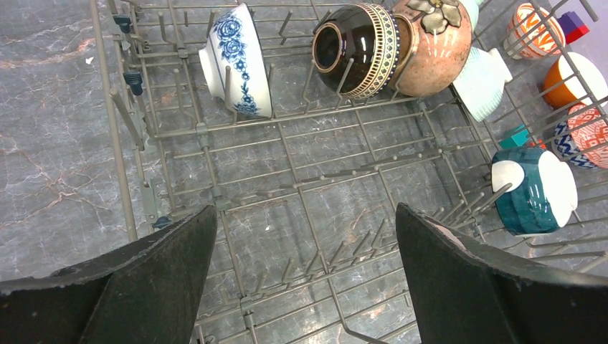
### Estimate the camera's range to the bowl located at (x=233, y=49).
That's 281 millimetres.

